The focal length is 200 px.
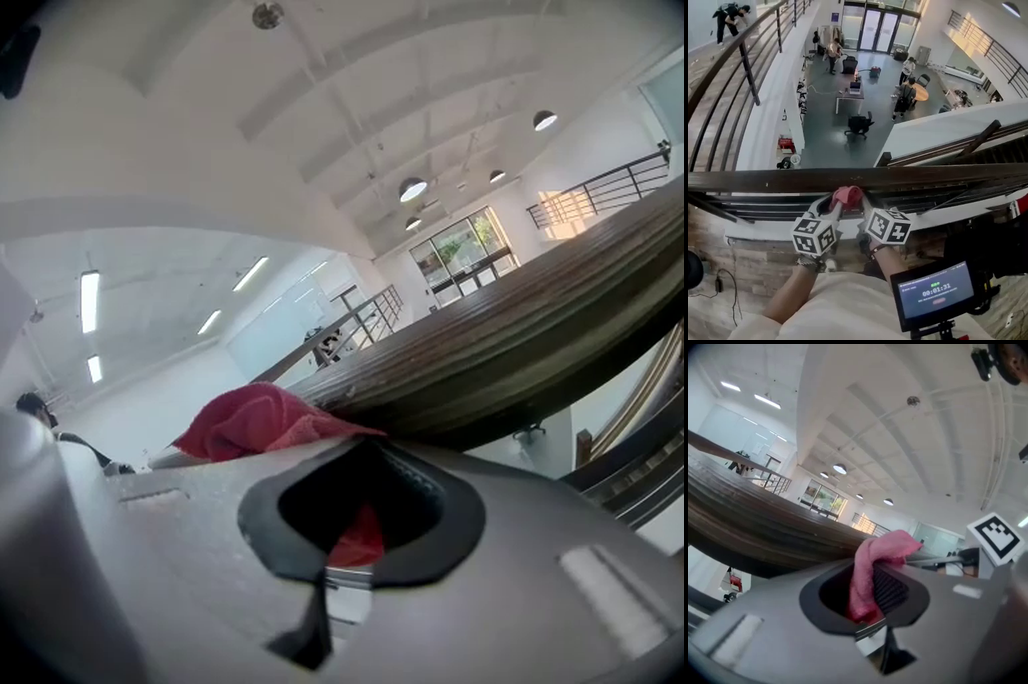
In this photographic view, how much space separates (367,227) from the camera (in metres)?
6.411

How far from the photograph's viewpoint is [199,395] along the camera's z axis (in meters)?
5.313

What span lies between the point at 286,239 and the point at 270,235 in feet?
0.960

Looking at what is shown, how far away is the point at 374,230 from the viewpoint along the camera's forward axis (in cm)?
644.4

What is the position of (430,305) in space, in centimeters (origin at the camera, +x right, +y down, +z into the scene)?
(324.1, -135.4, 686.4)

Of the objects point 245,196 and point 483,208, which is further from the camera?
point 483,208

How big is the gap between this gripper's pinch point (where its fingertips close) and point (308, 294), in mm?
5119

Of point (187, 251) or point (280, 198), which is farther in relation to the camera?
point (187, 251)

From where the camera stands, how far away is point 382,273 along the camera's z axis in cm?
703.1

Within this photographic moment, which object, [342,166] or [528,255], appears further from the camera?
[528,255]

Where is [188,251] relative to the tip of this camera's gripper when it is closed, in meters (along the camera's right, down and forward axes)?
(-2.970, -1.724, 3.134)

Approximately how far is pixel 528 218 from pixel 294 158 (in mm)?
7699

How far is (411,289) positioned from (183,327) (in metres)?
7.625

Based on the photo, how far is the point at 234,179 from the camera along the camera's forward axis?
4.798 ft

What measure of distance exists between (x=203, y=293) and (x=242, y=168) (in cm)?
417.2

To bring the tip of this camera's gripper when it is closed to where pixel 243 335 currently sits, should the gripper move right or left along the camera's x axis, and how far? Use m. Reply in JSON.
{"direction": "left", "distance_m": 3.091}

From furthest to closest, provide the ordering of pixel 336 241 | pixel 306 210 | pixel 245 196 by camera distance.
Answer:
pixel 336 241 > pixel 306 210 > pixel 245 196

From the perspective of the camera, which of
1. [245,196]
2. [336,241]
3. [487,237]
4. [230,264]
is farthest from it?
[487,237]

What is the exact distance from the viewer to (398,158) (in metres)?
3.465

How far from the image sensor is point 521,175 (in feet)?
12.518

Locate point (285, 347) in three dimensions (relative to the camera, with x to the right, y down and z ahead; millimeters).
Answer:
(-1616, 173, 5694)

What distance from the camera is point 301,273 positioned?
16.151 ft

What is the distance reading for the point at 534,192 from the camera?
3.775 metres

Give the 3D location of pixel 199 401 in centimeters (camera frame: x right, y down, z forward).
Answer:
(-416.4, 172.3, 525.3)

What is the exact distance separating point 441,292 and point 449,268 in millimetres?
935

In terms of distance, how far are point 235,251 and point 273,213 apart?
2896 mm
